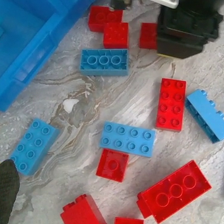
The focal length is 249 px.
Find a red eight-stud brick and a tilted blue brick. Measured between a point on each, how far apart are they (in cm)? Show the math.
Red eight-stud brick: pixel (171, 104), depth ≈ 30.9 cm
Tilted blue brick: pixel (208, 115), depth ≈ 29.0 cm
Difference across the image ≈ 4.2 cm
Depth difference = 30.9 − 29.0 = 1.9 cm
Distance = √(difference across the image² + depth difference²) = √(4.2² + 1.9²) = 4.6 cm
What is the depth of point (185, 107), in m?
0.325
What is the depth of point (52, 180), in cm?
30.5
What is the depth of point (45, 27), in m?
0.313
